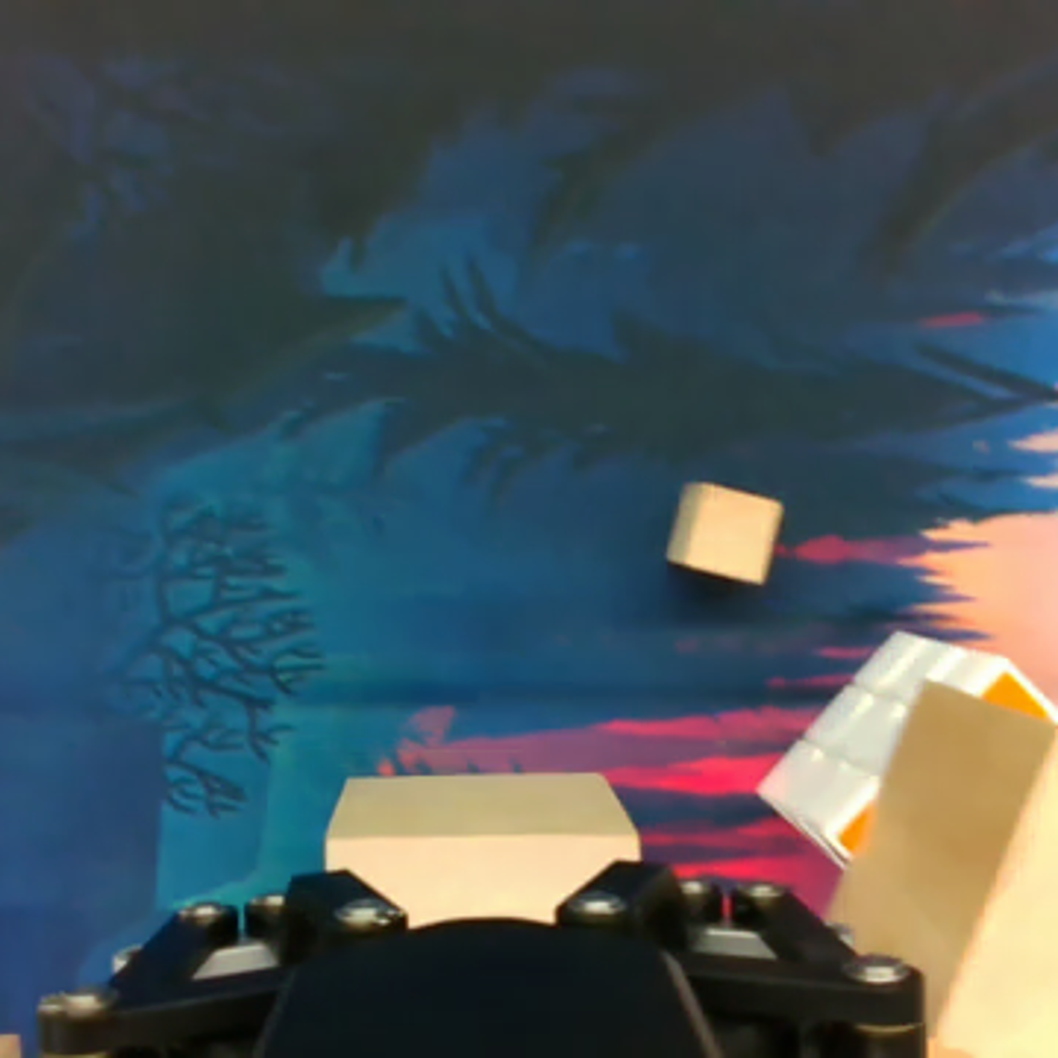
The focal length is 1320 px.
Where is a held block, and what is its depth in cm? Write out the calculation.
Location: (480, 841)
Endpoints: (324, 852), (638, 845)
Apparent size = √((638 - 324)² + (852 - 845)²) = 314 px
True size ≈ 5.9 cm
Depth = focal length × true size / apparent size = 1320 × 5.9 / 314 = 24.8 cm
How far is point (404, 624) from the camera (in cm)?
33.3
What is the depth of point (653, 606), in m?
0.338
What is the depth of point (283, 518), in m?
0.331
